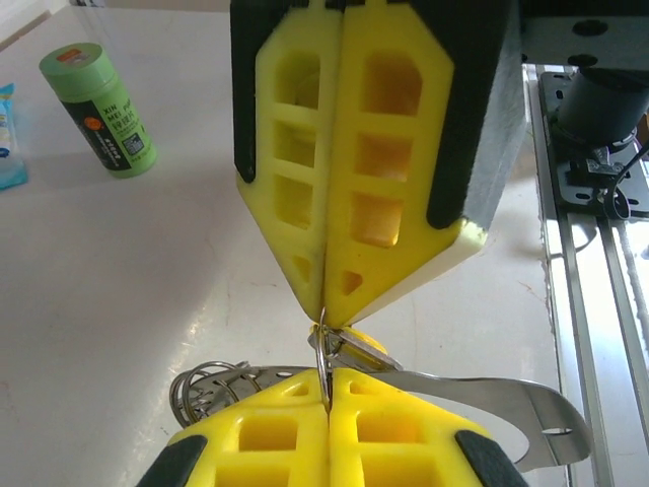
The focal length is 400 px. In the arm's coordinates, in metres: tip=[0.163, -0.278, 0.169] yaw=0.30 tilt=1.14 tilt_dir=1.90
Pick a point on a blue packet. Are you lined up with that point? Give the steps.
Blue packet: at (12, 166)
Where the gripper would land if lowered straight down: below the image
Gap right in the image ≈ -0.324 m
Gap up in the image ≈ 0.274 m
Image right, in the arm's axes = (cos(yaw), sin(yaw)) = (cos(0.30), sin(0.30)) = (0.955, 0.296)
Image up, in the arm's axes = (-sin(yaw), cos(yaw)) = (-0.296, 0.955)
Move = gap right · image right + gap up · image up = -0.324 · (0.955, 0.296) + 0.274 · (-0.296, 0.955) = (-0.391, 0.166) m
Target = tip + move = (0.163, -0.278) + (-0.391, 0.166) = (-0.228, -0.112) m
Length of the move = √((-0.391)² + 0.166²) = 0.425 m
Lined up (within 0.02 m)? 0.425 ≥ 0.02, so no
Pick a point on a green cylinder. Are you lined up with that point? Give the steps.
Green cylinder: at (79, 73)
Where the gripper would land if lowered straight down: below the image
Gap right in the image ≈ -0.193 m
Gap up in the image ≈ 0.257 m
Image right, in the arm's axes = (cos(yaw), sin(yaw)) = (cos(0.30), sin(0.30)) = (0.955, 0.296)
Image up, in the arm's axes = (-sin(yaw), cos(yaw)) = (-0.296, 0.955)
Move = gap right · image right + gap up · image up = -0.193 · (0.955, 0.296) + 0.257 · (-0.296, 0.955) = (-0.260, 0.188) m
Target = tip + move = (0.163, -0.278) + (-0.260, 0.188) = (-0.097, -0.090) m
Length of the move = √((-0.260)² + 0.188²) = 0.321 m
Lined up (within 0.02 m)? 0.321 ≥ 0.02, so no
